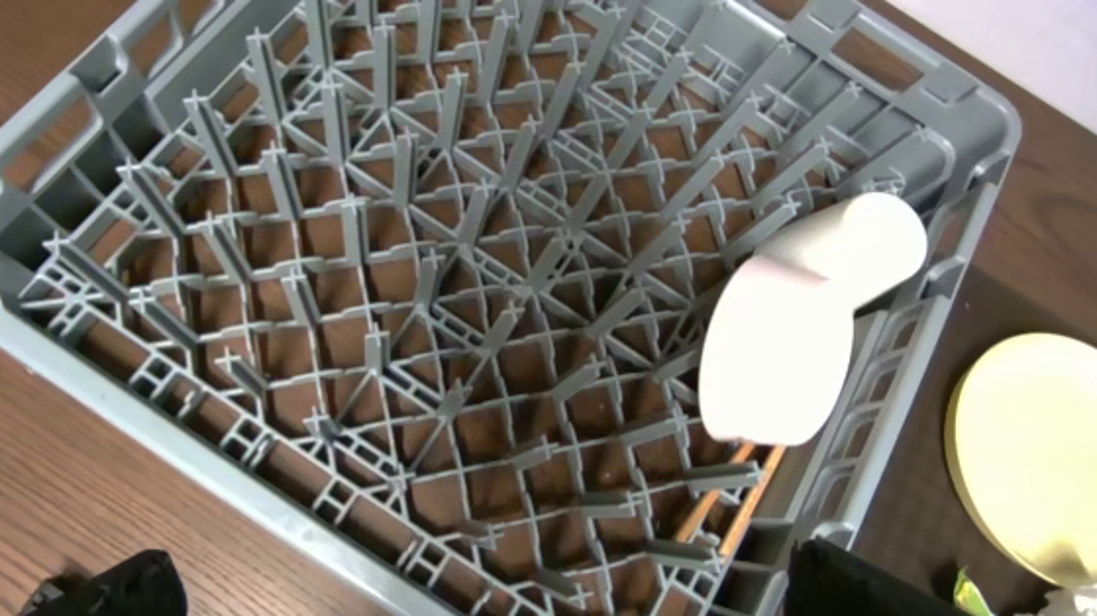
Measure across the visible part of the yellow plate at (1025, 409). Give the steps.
Real span: about 16.8 cm
Opposite edges: (1022, 336), (1022, 564)
Span in the image = 564 - 336 = 228 px
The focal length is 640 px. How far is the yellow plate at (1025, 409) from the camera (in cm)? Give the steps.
Distance from the camera = focal length * real span / span in the image = 640 * 16.8 / 228 = 47.2 cm
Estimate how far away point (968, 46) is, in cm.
55.6
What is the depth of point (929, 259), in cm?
41.3
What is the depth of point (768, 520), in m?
0.395
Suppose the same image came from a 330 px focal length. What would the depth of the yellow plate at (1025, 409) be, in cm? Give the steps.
Distance from the camera = focal length * real span / span in the image = 330 * 16.8 / 228 = 24.3 cm
